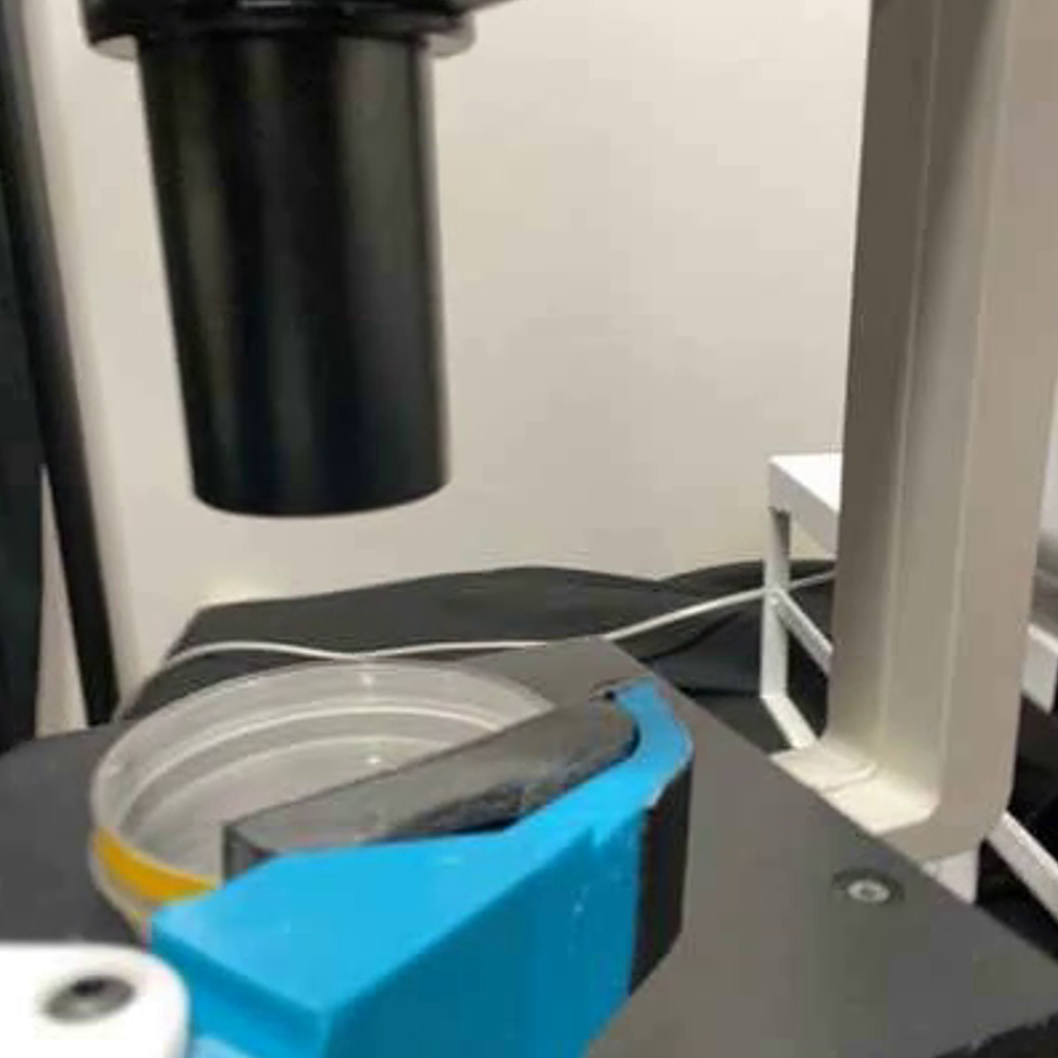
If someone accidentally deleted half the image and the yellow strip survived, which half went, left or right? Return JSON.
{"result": "right"}
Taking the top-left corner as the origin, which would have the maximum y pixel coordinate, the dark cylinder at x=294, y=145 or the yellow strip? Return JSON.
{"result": "the yellow strip"}
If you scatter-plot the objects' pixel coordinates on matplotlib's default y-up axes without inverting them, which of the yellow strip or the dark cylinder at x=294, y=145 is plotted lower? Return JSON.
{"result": "the dark cylinder"}
